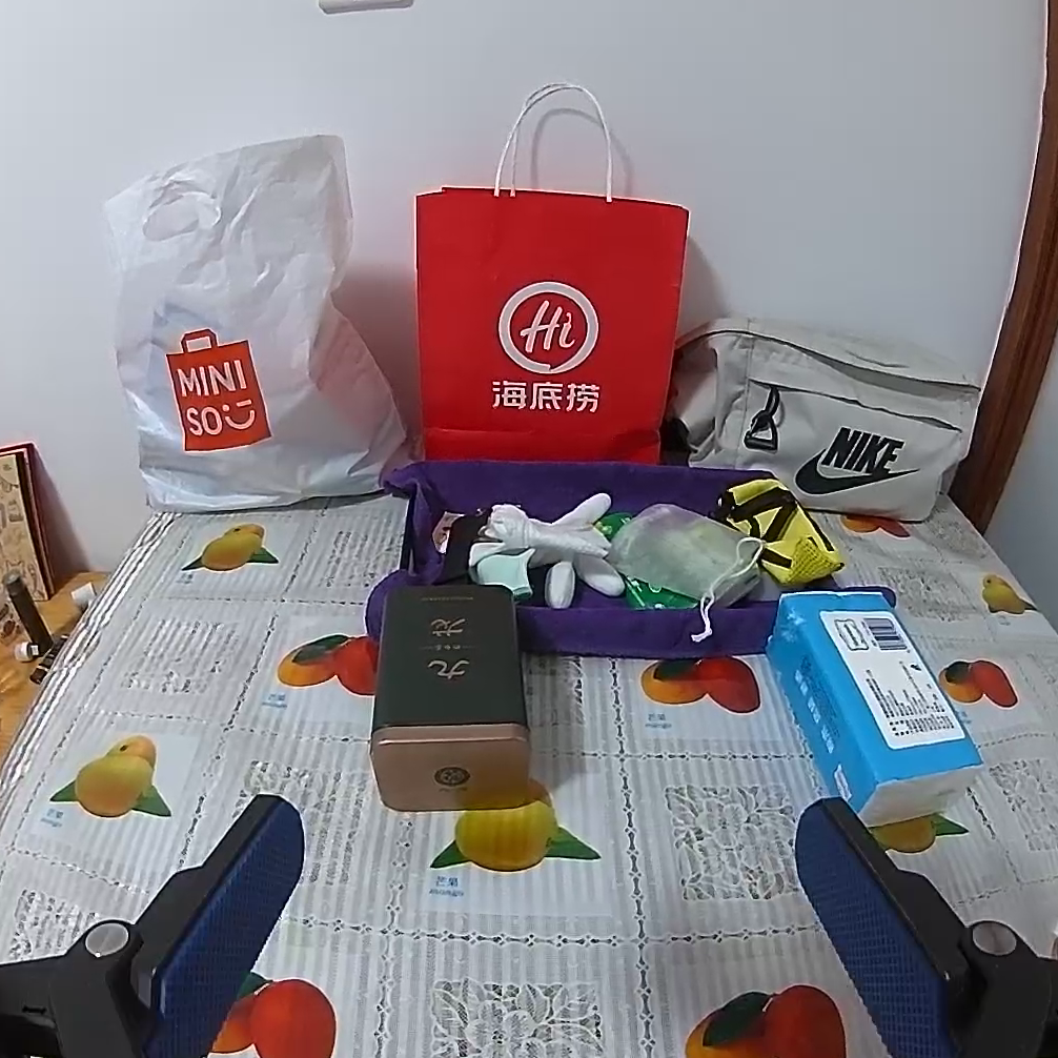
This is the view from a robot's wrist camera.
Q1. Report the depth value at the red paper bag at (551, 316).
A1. Around 506 mm

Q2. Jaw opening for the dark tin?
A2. Around 77 mm

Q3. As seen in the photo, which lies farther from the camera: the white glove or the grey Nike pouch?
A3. The grey Nike pouch

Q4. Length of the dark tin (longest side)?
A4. Around 134 mm

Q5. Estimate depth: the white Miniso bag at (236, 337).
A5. Around 414 mm

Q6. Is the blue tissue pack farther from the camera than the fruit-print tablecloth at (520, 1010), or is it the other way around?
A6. The blue tissue pack

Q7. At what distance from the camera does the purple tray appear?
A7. Around 425 mm

